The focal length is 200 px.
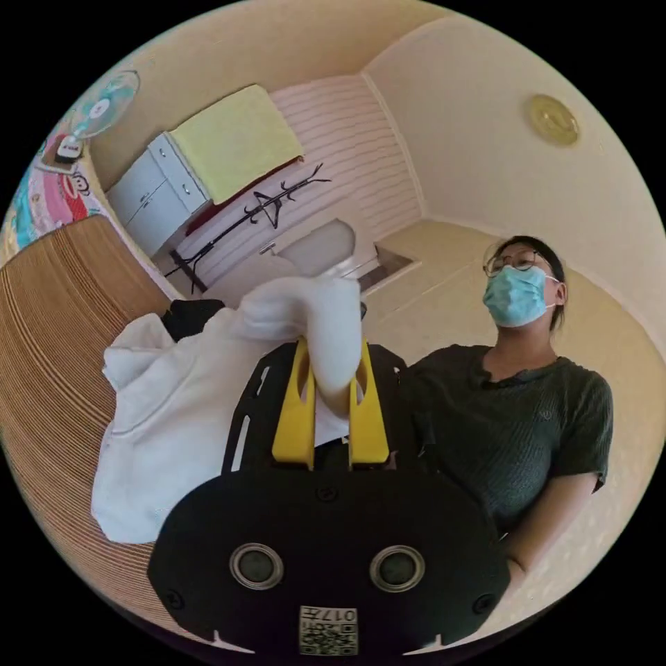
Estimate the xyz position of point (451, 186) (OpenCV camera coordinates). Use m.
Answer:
(1.533, -2.001, 1.833)

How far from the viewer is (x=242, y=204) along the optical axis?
173.7 cm

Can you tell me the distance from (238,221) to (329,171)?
125.6 centimetres

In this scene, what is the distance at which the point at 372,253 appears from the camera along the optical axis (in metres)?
2.79

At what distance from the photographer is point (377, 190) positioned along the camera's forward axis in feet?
7.21

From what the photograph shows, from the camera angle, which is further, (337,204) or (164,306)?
(337,204)

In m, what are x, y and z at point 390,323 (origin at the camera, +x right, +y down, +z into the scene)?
(0.460, -0.128, 1.567)

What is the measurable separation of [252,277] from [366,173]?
207.3 cm

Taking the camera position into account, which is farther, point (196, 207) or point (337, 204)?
point (337, 204)

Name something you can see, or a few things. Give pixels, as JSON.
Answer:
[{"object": "soft white cotton long sleeve", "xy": [173, 417]}, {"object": "striped mat", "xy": [56, 347]}]

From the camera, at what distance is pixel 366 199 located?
2243 mm

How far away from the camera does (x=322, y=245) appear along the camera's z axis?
98.00 inches

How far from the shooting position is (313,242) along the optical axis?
2415 millimetres

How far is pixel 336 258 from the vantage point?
8.771 ft

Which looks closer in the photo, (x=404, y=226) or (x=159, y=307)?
(x=159, y=307)

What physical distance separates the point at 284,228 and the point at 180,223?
4.038 ft

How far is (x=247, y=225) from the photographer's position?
1.96 meters

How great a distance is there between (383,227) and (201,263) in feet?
8.36
